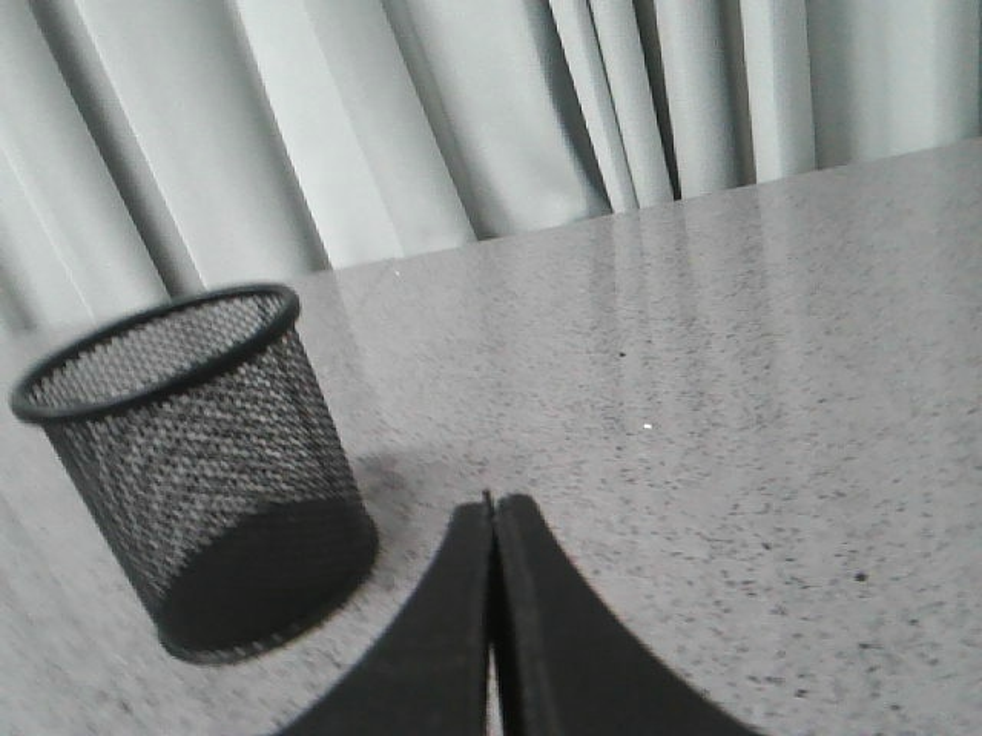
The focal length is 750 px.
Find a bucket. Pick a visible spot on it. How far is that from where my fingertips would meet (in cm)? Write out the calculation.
Where the fingertips would meet: pixel (501, 556), depth ≈ 11.7 cm
Bucket: pixel (194, 462), depth ≈ 21.9 cm
Ahead = object depth - fingertip depth = 21.9 - 11.7 = 10.2 cm
Right of the fingertips ≈ -8.9 cm
Down from the fingertips ≈ 0.0 cm
Total distance = √(ahead² + right² + down²) = √(10.2² + (-8.9)² + 0.0²) = 13.5 cm
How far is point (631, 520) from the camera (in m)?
0.25
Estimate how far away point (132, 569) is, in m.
0.23
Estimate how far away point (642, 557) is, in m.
0.23
